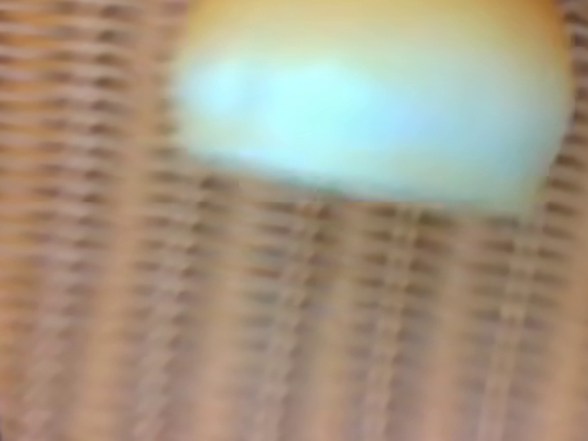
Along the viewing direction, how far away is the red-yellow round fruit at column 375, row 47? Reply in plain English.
Measured from the camera, the red-yellow round fruit at column 375, row 47 is 15.0 cm away.
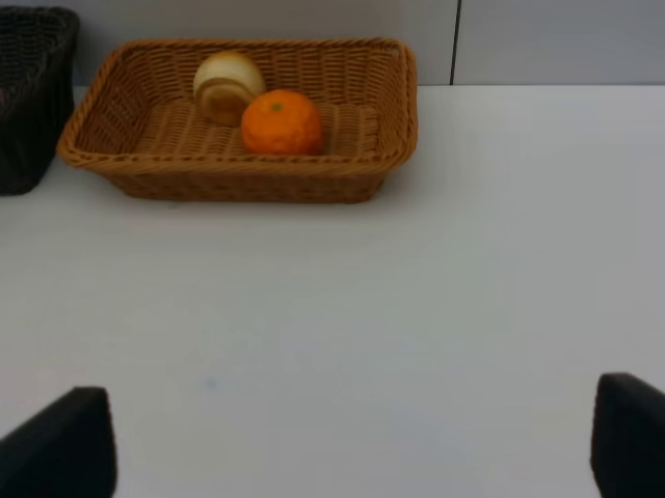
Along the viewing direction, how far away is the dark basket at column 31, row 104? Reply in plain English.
Measured from the camera, the dark basket at column 31, row 104 is 52.7 cm away.
